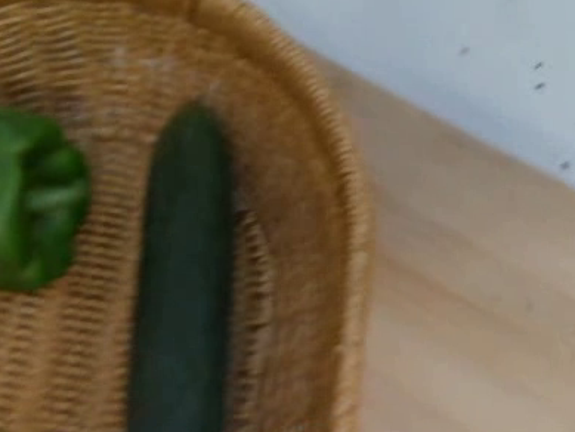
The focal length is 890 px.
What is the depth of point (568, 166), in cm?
40.6
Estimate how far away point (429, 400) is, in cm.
37.3
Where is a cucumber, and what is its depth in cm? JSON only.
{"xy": [182, 338], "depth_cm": 33.3}
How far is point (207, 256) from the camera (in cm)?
35.0
